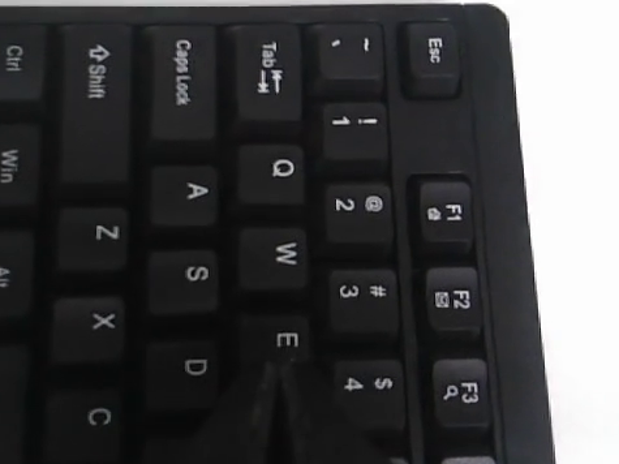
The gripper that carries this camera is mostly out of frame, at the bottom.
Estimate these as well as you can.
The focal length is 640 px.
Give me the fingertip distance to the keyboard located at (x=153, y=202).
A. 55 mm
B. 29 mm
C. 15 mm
A
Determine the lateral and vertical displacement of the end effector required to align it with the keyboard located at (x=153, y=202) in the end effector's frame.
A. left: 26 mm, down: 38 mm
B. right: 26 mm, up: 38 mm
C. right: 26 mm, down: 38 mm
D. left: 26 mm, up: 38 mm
D
